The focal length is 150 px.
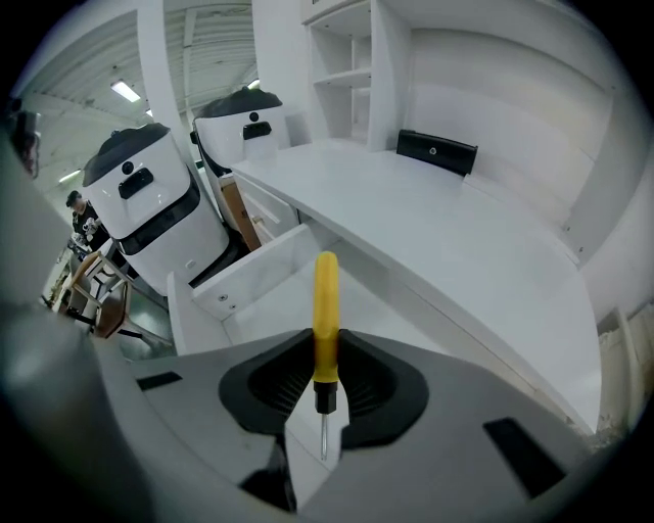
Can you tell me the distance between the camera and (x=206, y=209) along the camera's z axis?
700 mm

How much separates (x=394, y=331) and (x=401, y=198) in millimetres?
201

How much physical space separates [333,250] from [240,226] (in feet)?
1.956

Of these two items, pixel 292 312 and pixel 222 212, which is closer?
pixel 292 312

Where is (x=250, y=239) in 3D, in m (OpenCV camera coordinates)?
(-0.417, -0.099, 0.773)

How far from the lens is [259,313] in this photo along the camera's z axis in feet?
0.753

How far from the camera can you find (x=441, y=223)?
0.178 metres

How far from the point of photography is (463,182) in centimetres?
29.9

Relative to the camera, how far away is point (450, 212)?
19.6 centimetres

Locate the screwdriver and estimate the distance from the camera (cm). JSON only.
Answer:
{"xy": [325, 305], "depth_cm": 10.7}

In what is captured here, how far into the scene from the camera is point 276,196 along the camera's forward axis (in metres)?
0.271

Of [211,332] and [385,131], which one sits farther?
[385,131]

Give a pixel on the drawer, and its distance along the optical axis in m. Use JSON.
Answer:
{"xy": [240, 275], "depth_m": 0.206}

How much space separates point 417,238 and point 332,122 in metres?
0.675

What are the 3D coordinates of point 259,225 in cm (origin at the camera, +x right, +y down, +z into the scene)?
(-22.8, -10.8, 47.4)

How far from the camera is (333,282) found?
0.113 meters

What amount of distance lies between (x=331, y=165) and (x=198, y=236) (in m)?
0.795

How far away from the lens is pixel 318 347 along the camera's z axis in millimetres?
103

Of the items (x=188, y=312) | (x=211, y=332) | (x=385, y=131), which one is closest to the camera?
(x=188, y=312)
